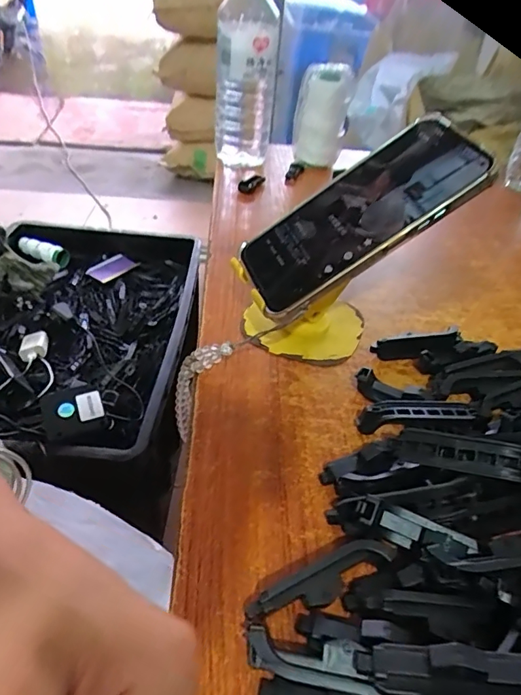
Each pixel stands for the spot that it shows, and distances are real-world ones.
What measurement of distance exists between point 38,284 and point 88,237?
21.1 centimetres

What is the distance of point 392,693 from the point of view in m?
0.179

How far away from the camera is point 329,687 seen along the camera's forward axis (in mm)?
186

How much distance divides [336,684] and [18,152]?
2415 mm

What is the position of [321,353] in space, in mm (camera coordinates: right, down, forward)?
(45, 4, 357)

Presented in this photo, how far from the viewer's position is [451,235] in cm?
55.0

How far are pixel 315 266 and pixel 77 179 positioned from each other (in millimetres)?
1920

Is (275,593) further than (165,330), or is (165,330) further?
(165,330)

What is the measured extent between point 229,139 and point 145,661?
587 millimetres

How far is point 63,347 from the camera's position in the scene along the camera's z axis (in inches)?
32.98

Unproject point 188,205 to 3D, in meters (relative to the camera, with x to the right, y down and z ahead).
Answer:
(-0.246, -0.487, 1.663)

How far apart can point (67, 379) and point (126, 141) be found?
1.989 meters

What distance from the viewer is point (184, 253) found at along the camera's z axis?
104.7cm

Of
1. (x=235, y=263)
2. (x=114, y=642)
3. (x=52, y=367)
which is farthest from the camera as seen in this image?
(x=52, y=367)

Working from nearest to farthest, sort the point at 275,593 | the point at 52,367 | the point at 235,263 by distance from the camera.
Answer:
the point at 275,593, the point at 235,263, the point at 52,367

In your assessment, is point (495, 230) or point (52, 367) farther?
point (52, 367)

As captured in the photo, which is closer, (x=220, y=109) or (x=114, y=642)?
(x=114, y=642)

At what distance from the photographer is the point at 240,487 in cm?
26.8

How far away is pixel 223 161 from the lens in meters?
0.633

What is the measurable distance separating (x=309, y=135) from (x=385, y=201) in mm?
359

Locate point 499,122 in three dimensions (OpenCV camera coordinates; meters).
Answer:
(0.514, -0.486, 1.042)

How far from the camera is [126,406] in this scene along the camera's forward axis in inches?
28.74

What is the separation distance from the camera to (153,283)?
994 mm
